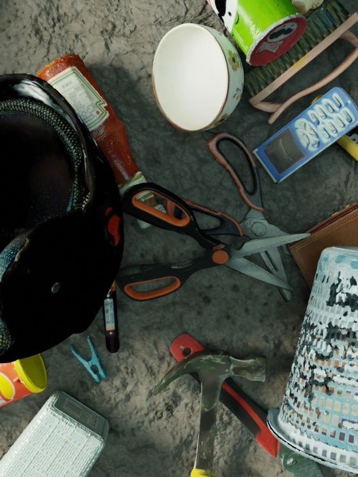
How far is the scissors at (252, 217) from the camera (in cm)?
71.5
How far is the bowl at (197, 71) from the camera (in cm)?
67.1
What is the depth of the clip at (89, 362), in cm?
71.5
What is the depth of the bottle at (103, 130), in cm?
67.9
